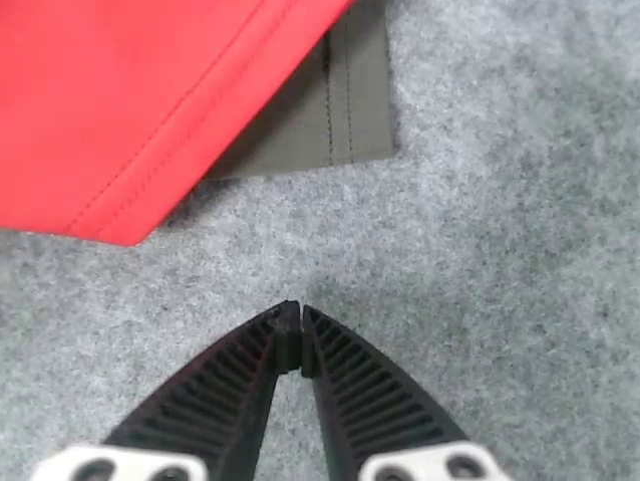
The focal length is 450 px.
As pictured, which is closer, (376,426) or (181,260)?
(376,426)

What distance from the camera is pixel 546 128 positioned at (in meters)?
0.140

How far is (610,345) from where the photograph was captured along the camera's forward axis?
0.133 metres

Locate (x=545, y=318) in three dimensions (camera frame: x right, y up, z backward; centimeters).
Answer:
(6.7, -2.3, -13.4)

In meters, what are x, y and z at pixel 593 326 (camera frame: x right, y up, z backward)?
(0.081, -0.026, -0.133)

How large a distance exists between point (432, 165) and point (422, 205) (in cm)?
1.3

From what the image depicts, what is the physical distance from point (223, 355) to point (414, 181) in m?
0.078

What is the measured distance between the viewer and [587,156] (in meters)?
0.138

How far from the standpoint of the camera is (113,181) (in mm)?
115

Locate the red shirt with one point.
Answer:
(129,98)

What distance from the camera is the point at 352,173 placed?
5.55 inches

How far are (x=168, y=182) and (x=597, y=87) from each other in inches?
5.22

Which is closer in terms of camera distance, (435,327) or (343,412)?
(343,412)

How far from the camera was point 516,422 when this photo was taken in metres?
0.131

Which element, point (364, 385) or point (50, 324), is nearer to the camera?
point (364, 385)

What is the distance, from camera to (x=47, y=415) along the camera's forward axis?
0.449 feet

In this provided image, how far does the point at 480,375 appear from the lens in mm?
133
